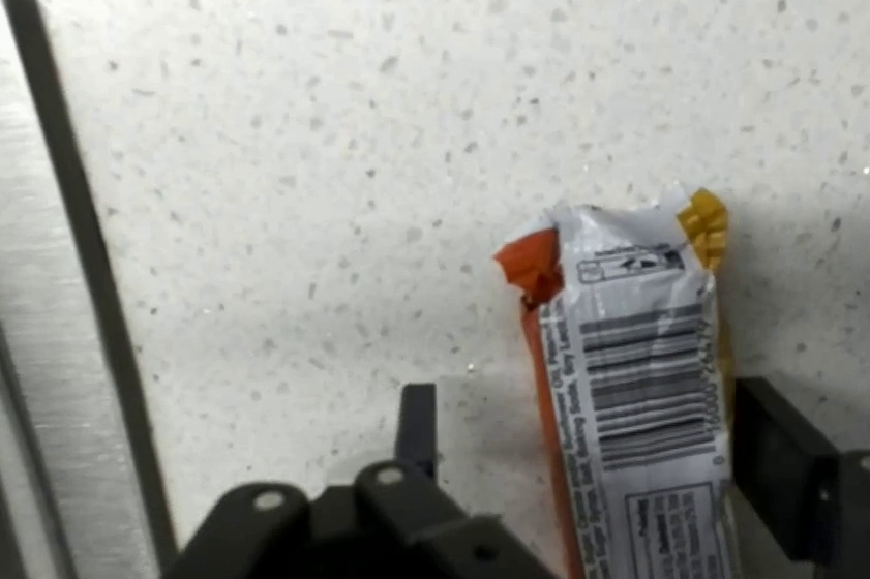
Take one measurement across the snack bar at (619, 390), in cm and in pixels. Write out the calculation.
Physical size ≈ 3.8 cm
Endpoints: (538, 394), (728, 386)
Size in the image = √((728 - 538)² + (394 - 386)²) = 190 px
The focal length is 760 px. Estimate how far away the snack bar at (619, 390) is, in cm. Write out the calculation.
Depth = focal length · physical size / size in the image = 760 · 3.8 / 190 = 15.2 cm
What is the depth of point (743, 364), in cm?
17.3
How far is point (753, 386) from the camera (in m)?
0.158
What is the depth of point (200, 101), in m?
0.170
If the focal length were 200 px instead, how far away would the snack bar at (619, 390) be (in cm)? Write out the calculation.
Depth = focal length · physical size / size in the image = 200 · 3.8 / 190 = 4.0 cm
